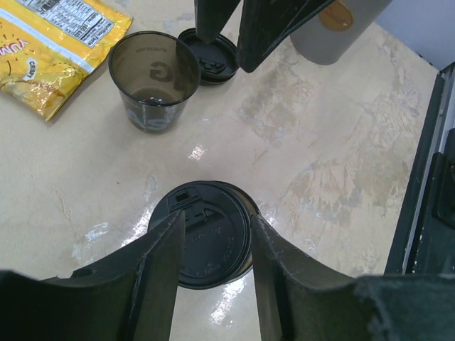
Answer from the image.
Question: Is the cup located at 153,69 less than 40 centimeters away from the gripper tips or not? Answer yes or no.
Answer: Yes.

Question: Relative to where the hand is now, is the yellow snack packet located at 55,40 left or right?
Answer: My answer: left.

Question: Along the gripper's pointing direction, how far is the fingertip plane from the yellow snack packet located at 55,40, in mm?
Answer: It's 253 millimeters.

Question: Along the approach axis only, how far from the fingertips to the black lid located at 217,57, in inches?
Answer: Roughly 12.2 inches.

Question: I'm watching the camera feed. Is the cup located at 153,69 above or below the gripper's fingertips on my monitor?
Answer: In the picture, the cup located at 153,69 is above the gripper's fingertips.

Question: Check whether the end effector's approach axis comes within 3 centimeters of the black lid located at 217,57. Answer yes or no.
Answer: No.

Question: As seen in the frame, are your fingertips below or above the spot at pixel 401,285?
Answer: The fingertips appear above the spot at pixel 401,285 in the frame.

